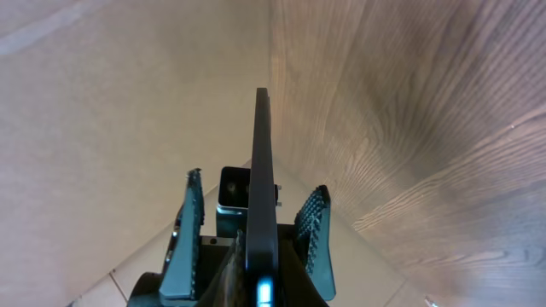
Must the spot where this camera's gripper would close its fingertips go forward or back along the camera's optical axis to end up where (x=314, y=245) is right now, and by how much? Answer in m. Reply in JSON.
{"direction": "forward", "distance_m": 0.087}

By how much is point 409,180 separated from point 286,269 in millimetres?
499

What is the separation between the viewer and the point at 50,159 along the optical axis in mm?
375

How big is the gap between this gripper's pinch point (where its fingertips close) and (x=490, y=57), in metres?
0.311

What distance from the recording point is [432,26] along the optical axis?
0.966ft

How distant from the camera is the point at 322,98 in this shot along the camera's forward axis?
1.754ft

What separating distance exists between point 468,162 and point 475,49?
16.8 cm

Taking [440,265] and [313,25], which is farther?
[440,265]

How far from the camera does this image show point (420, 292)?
33.26 inches

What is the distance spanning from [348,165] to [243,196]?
43.2 cm

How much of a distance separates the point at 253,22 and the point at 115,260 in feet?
2.418

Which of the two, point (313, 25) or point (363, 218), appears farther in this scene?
point (363, 218)

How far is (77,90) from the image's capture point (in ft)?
1.087

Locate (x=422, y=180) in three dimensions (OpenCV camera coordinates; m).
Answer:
(0.263, 0.049, 0.476)

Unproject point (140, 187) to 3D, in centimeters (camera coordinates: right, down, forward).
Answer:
(-28.0, 7.5, 59.3)

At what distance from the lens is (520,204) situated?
0.362 m

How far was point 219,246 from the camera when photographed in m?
0.227

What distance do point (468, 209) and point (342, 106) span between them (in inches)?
10.42

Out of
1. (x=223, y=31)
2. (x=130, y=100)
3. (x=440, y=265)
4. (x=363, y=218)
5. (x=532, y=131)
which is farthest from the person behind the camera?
(x=363, y=218)

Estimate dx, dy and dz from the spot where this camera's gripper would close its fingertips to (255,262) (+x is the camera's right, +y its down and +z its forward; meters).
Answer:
(-0.004, -0.006, -0.022)

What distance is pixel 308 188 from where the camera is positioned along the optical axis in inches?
37.91

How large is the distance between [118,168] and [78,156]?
0.294 ft

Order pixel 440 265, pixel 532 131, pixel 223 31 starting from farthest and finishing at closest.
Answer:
pixel 440 265
pixel 223 31
pixel 532 131

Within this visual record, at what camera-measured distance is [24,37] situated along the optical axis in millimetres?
257

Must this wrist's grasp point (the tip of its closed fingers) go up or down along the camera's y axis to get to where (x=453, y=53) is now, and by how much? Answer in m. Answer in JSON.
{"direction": "up", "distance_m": 0.142}

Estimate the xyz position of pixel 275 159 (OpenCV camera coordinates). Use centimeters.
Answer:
(1.9, 2.8, 101.0)

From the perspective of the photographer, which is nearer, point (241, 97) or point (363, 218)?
point (241, 97)
